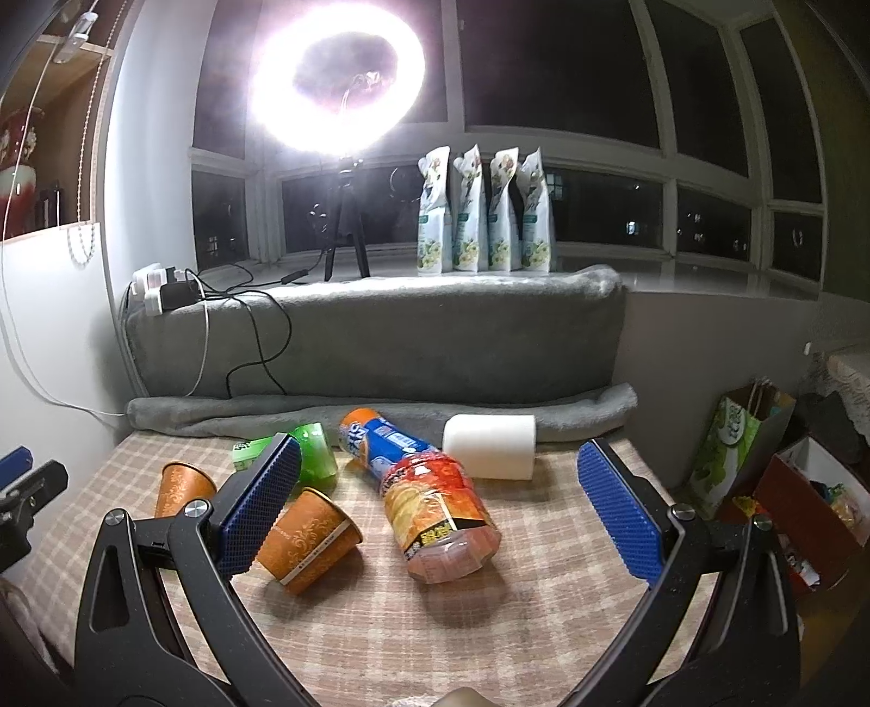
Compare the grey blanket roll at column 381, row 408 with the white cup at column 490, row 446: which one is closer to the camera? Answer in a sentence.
Of the grey blanket roll at column 381, row 408 and the white cup at column 490, row 446, the lower depth value goes to the white cup.
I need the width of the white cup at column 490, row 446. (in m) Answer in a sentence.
A grasp on the white cup at column 490, row 446 requires a jaw opening of about 0.097 m.
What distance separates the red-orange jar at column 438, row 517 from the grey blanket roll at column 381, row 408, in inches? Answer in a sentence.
The real-world distance between the red-orange jar at column 438, row 517 and the grey blanket roll at column 381, row 408 is approximately 8.4 in.
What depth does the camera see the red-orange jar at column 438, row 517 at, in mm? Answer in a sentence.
The red-orange jar at column 438, row 517 has a depth from the camera of 220 mm.
